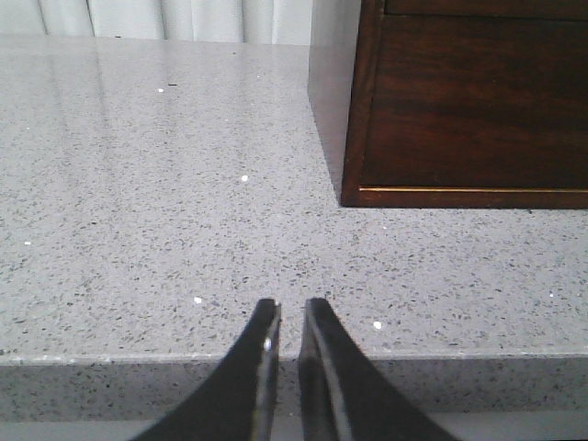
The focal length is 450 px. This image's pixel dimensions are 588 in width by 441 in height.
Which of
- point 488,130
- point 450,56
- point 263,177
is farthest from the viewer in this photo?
point 263,177

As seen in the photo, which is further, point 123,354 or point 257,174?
point 257,174

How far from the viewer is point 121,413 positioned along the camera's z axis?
19.9 centimetres

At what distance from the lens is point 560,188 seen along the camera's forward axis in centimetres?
29.5

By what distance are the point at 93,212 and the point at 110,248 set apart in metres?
0.043

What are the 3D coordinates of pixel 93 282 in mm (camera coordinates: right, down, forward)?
(-101, 40, 228)

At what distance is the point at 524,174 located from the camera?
0.289 m

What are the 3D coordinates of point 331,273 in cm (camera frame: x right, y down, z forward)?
(1.9, 3.8, 23.9)

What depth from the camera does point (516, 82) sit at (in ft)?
0.849

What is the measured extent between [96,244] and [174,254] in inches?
1.80

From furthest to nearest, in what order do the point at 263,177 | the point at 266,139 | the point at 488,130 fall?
1. the point at 266,139
2. the point at 263,177
3. the point at 488,130

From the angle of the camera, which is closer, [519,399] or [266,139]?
[519,399]

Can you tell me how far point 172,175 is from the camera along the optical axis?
0.331m

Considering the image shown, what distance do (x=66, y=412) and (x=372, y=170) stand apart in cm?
20.4

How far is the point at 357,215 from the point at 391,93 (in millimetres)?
78

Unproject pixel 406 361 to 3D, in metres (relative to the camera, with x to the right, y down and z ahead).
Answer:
(0.047, 0.068, 0.193)

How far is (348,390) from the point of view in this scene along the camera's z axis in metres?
0.074

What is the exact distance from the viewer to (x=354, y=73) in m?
0.255

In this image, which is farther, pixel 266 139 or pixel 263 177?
pixel 266 139

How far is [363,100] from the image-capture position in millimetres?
262

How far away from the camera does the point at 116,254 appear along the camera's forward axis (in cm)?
24.8

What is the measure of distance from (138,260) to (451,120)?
19.6 centimetres

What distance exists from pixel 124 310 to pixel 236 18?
63.8 cm
